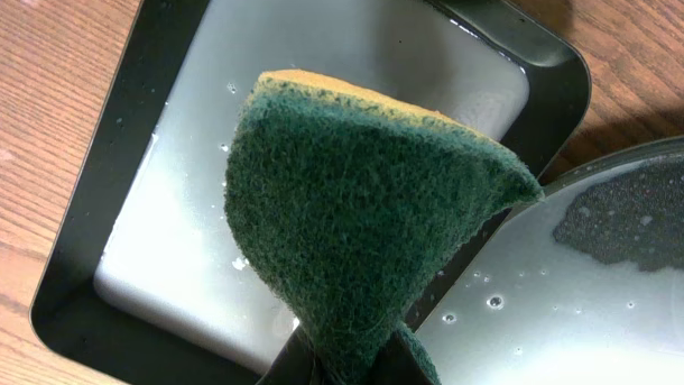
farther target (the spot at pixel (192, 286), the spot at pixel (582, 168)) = spot at pixel (192, 286)
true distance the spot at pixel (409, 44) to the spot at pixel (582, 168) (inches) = 4.5
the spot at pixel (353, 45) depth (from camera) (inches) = 7.4
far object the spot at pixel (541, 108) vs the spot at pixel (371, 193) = spot at pixel (541, 108)
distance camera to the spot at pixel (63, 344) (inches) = 8.1
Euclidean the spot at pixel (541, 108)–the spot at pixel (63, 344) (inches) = 11.4
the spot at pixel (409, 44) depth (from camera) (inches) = 7.4
